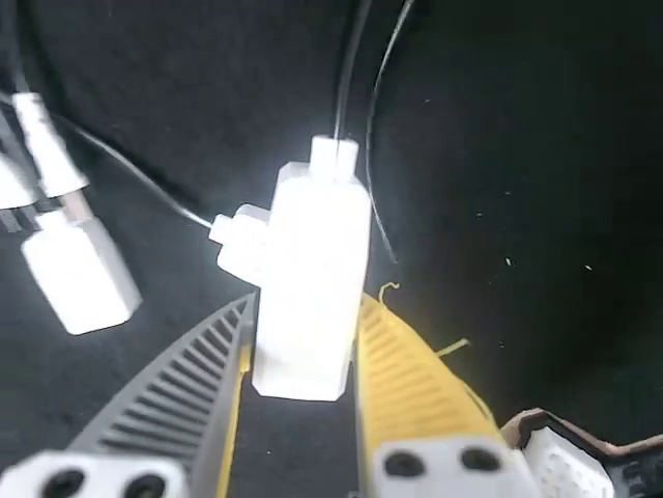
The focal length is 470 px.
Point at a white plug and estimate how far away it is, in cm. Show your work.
Location: (77, 267)
Endpoints: (50, 213), (107, 326)
Apparent size = √((107 − 50)² + (326 − 213)²) = 127 px
Physical size ≈ 5.7 cm
Distance from the camera = focal length × physical size / apparent size = 470 × 5.7 / 127 = 21.1 cm
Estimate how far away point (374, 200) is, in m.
0.22
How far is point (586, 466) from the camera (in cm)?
25.9
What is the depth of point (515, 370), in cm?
24.9
